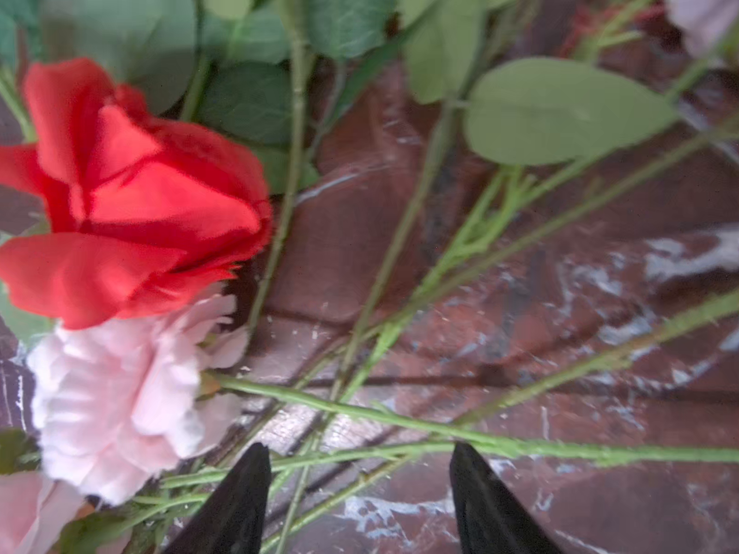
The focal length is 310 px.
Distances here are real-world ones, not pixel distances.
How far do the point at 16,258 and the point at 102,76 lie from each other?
0.059 meters

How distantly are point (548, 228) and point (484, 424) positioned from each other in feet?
0.302

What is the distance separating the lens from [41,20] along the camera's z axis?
0.094m

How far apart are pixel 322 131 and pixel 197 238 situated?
0.239 feet

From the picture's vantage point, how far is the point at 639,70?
0.437 feet

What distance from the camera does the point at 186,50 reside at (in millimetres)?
120

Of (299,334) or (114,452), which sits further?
(299,334)

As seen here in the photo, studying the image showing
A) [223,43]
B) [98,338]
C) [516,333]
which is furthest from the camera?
[516,333]

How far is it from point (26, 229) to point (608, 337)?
29.2 centimetres

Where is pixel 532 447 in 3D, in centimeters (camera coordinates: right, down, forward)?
(8.0, 7.9, 15.7)

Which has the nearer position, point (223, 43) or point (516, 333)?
point (223, 43)

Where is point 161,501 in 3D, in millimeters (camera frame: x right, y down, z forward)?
(-105, 106, 152)

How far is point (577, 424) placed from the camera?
154mm

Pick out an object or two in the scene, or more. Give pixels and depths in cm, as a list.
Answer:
- pink bloom [117,393]: 9.8 cm

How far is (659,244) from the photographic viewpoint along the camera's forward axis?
142mm

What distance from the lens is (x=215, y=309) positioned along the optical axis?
121mm

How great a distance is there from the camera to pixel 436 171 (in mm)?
141

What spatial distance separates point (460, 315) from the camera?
15.0cm
